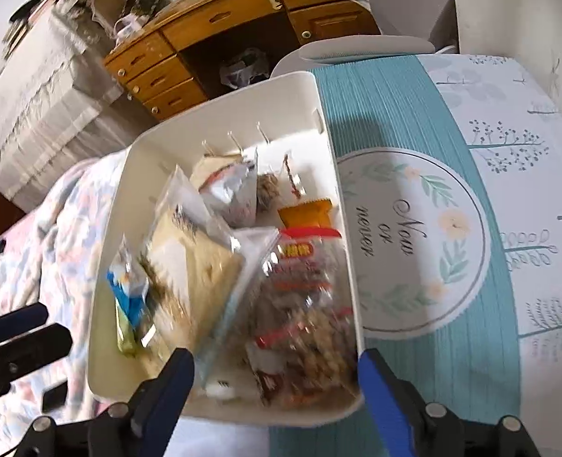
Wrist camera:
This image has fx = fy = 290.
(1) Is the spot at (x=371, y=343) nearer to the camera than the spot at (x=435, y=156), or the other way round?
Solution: The spot at (x=371, y=343)
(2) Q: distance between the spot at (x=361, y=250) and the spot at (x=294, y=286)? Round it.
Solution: 9 cm
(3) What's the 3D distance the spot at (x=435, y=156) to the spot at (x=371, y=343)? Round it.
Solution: 21 cm
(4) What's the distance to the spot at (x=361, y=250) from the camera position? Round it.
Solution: 25 cm
